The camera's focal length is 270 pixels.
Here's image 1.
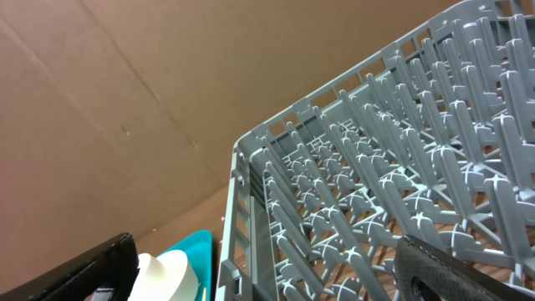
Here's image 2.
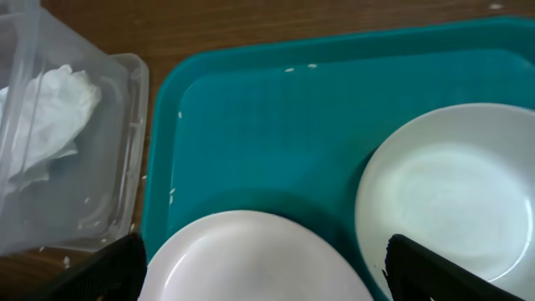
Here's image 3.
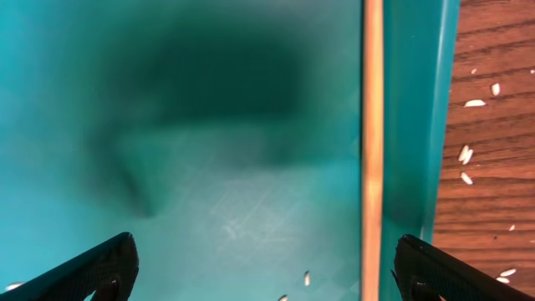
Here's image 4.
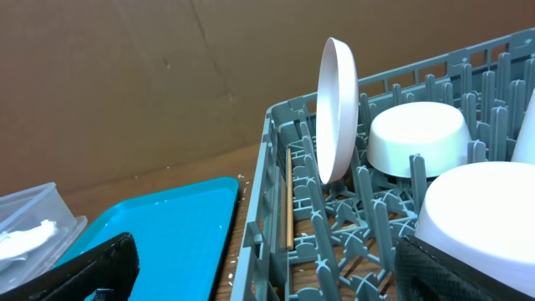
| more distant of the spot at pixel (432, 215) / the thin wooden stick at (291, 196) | the thin wooden stick at (291, 196) |
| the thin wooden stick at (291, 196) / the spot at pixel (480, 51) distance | 16 inches |
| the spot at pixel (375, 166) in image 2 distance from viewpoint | 6 inches |
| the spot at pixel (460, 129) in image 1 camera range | 11 inches |
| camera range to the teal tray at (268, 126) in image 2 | 9 inches |
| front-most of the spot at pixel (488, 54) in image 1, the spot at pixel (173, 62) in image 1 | the spot at pixel (488, 54) in image 1 |
